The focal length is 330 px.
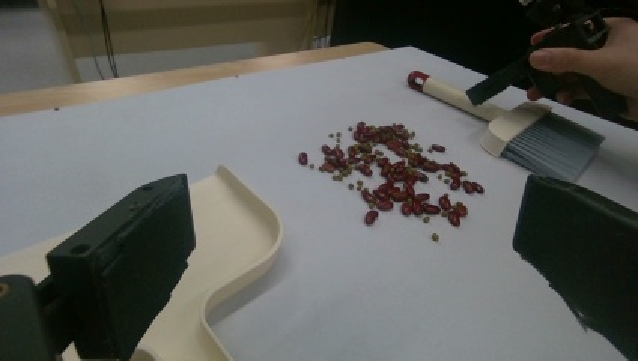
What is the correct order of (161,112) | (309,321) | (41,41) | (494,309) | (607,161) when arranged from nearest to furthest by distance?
(309,321), (494,309), (161,112), (607,161), (41,41)

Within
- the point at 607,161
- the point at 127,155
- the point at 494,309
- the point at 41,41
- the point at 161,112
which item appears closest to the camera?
the point at 494,309

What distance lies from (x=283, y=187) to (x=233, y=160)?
0.055 meters

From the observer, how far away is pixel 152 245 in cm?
6.9

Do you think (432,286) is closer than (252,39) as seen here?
Yes

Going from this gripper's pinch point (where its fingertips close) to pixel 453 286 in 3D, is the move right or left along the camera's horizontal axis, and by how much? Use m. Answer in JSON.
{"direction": "right", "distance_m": 0.078}

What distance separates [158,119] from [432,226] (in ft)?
0.912

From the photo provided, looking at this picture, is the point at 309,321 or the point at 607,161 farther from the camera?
the point at 607,161

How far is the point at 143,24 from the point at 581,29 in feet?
4.850

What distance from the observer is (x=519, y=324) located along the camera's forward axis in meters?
0.195

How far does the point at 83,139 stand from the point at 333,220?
0.232m

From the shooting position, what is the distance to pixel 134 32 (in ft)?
4.313

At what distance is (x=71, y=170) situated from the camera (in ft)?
0.827

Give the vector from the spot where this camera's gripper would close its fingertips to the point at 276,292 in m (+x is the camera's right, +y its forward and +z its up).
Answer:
(-0.035, 0.079, -0.059)

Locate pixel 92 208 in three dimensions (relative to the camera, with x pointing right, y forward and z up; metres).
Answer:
(-0.157, 0.225, -0.019)

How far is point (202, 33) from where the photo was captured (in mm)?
1484

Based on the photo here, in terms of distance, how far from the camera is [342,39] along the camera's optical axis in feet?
5.193

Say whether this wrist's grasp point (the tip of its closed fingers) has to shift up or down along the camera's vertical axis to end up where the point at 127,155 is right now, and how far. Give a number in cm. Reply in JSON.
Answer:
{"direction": "up", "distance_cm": 2.9}

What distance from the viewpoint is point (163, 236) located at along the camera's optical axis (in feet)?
0.239

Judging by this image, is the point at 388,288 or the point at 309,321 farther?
the point at 388,288

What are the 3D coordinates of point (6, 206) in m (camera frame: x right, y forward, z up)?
(-0.209, 0.217, -0.017)

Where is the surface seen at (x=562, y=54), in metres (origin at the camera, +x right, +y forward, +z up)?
(0.245, 0.326, 0.127)

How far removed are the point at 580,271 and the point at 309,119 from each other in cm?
31.5

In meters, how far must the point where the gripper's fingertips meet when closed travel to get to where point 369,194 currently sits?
0.159

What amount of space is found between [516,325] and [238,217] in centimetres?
18.9

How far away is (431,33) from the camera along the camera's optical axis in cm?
111.5

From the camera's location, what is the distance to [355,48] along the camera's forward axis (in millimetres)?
674
